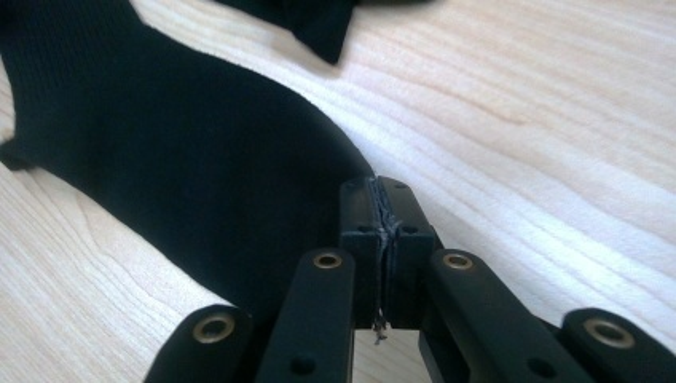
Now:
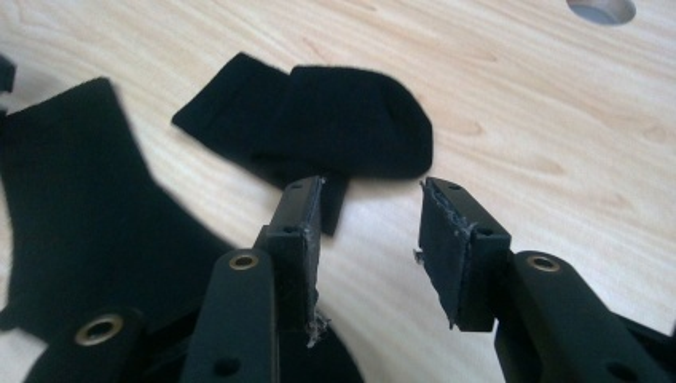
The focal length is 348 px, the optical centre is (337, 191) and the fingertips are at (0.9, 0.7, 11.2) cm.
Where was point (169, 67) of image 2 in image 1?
out of view
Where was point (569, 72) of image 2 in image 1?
out of view
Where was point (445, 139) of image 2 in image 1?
out of view
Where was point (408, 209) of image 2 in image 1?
[424, 32]
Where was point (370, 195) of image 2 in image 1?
[379, 22]
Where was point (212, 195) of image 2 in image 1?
[208, 38]
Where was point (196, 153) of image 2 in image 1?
[189, 1]
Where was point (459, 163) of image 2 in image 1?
out of view
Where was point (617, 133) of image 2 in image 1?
out of view
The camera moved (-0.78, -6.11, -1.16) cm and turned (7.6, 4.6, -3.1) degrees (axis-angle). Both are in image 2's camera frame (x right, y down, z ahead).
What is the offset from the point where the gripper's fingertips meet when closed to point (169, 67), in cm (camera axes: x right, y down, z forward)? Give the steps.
In image 1: out of view, so can't triangulate
Estimated depth ≈ 23.8 cm
Right of the camera = (x − centre x) × depth ÷ focal length = (169 − 337) × 23.8 ÷ 348 = -11.5 cm
Down from the camera = (y − centre y) × depth ÷ focal length = (67 − 191) × 23.8 ÷ 348 = -8.5 cm
Offset = (right, down, depth) − fingertips = (-11.5, -8.5, 23.8) − (0.9, 0.7, 11.2) = (-12.4, -9.2, 12.6) cm
Between the fingers? no
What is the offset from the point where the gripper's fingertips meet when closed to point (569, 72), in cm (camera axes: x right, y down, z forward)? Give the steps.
In image 1: out of view, so can't triangulate
Estimated depth ≈ 23.4 cm
Right of the camera ≈ 15.8 cm
Down from the camera ≈ -8.1 cm
Offset = (right, down, depth) − fingertips = (15.8, -8.1, 23.4) − (0.9, 0.7, 11.2) = (14.9, -8.8, 12.2) cm
Between the fingers? no
